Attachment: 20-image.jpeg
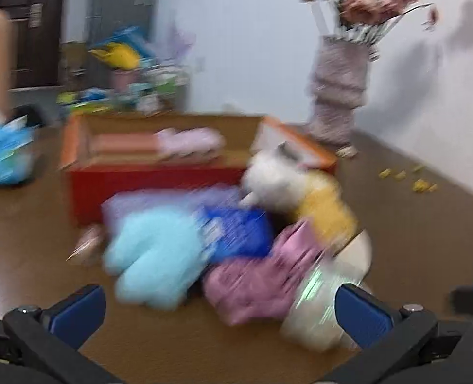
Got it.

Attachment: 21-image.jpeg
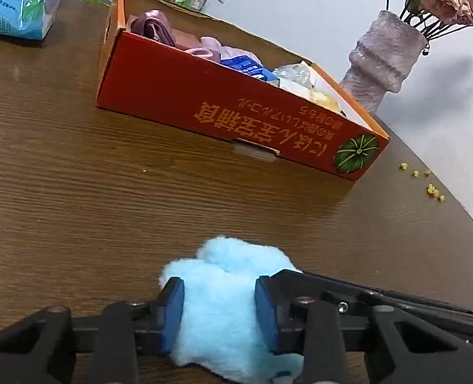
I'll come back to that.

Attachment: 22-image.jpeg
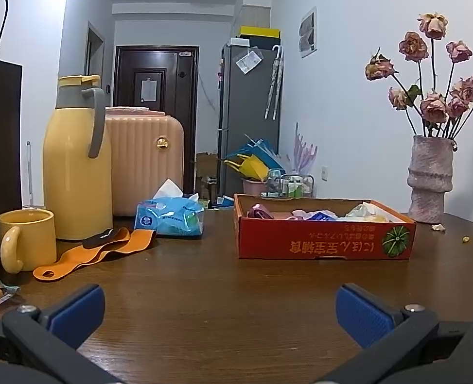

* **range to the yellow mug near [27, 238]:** 45.7 cm
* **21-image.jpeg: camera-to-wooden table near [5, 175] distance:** 18.1 cm
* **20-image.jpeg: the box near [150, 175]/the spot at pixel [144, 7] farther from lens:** the spot at pixel [144, 7]
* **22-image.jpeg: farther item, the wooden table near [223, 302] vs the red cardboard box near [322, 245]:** the red cardboard box
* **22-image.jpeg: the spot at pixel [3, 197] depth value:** 50.3 cm
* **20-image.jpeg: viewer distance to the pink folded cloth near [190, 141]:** 55.4 cm
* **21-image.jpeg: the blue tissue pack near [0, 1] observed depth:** 26.4 cm
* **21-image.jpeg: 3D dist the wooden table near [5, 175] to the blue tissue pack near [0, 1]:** 21.9 cm
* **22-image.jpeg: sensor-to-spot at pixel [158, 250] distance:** 62.0 cm
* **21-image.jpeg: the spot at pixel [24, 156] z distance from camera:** 20.0 cm
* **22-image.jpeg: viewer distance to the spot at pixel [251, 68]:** 330.0 cm
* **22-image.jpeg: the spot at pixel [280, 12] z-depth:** 332.1 cm
